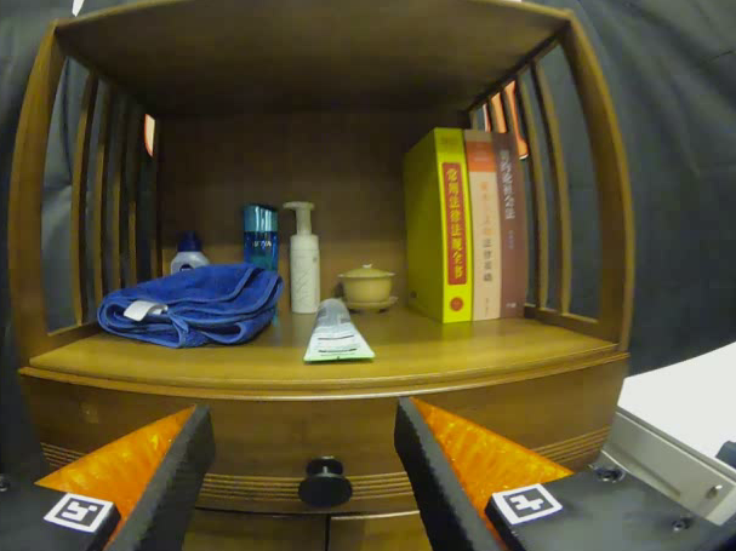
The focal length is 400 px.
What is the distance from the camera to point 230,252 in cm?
63.4

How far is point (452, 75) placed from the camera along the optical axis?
493 millimetres

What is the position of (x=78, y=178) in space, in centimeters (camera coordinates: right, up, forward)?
(-32.0, 12.3, 34.6)

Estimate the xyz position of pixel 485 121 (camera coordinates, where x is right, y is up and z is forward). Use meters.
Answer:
(0.217, 0.303, 0.631)

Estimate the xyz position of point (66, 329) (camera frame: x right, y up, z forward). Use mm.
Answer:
(-316, -73, 331)

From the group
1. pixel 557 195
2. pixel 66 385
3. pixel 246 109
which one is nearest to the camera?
pixel 66 385

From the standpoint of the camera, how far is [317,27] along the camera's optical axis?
347mm

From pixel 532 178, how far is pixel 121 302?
0.53m

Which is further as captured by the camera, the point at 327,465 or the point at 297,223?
the point at 297,223

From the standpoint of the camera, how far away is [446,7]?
311mm

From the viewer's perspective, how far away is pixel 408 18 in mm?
337

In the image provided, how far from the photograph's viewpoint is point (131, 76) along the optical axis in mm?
392

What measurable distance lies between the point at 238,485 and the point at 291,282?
1.297 feet

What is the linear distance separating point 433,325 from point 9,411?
0.99 m

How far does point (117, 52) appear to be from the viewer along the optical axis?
320mm

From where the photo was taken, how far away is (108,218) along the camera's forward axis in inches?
17.71

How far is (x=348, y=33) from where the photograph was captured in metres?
0.37

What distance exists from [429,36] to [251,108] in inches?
13.42

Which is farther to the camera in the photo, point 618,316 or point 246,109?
point 246,109

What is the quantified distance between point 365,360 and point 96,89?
0.48 meters

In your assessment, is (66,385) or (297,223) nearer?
(66,385)

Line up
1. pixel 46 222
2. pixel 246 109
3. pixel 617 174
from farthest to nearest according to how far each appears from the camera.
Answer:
pixel 46 222 → pixel 246 109 → pixel 617 174

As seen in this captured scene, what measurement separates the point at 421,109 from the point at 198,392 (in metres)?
0.62
